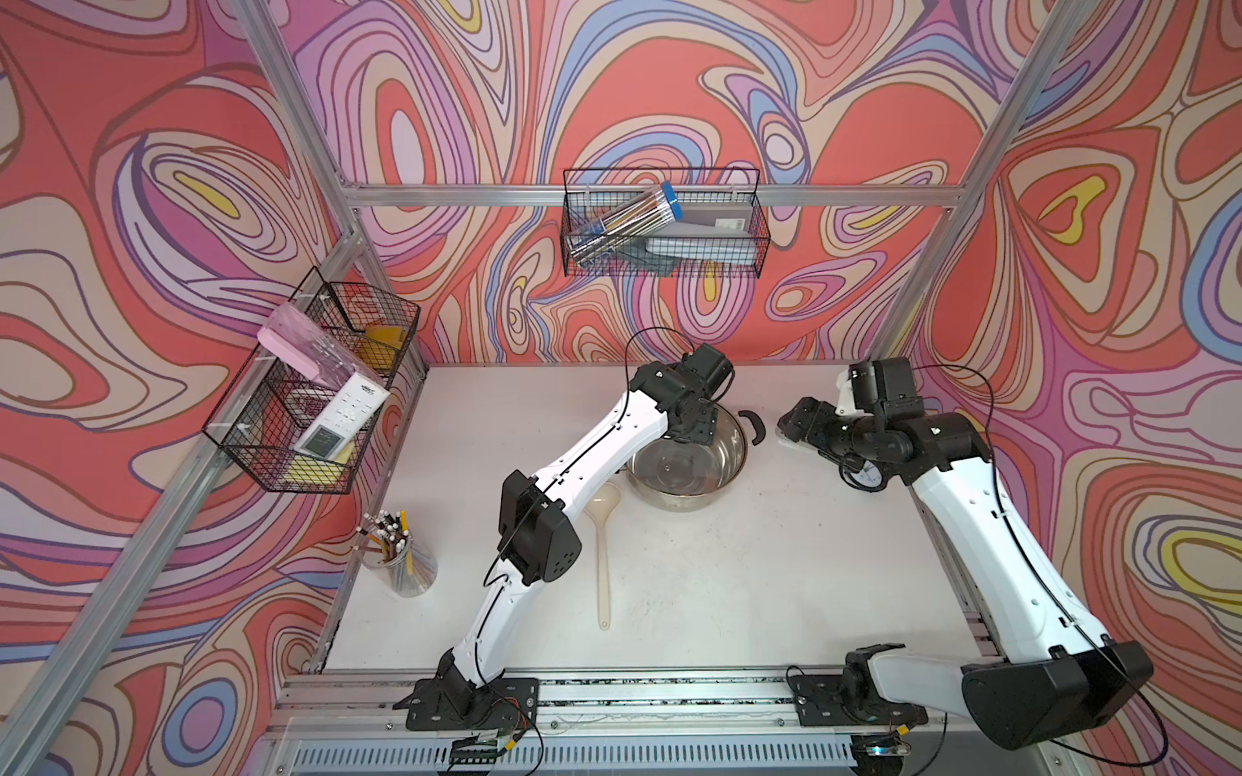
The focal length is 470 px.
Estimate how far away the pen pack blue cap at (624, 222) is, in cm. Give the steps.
Actual size: about 20.2 cm
Edge pixels: (570, 248), (679, 197)
Apparent size = sqrt((679 - 570)^2 + (248 - 197)^2) = 120 px
Distance from the camera = focal length * actual size / apparent size = 470 * 20.2 / 120 = 79.1 cm
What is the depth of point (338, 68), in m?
0.77
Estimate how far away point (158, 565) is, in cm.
53.3
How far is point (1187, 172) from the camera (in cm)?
57.0
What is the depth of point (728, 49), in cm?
76.7
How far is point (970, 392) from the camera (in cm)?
91.6
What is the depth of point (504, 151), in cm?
87.2
